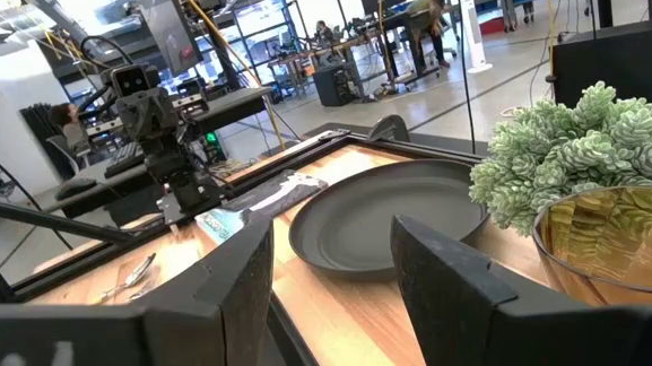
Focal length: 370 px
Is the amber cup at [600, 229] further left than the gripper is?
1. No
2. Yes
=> 1
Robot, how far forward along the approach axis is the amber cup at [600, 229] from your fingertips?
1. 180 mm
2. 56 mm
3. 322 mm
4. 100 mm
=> 4
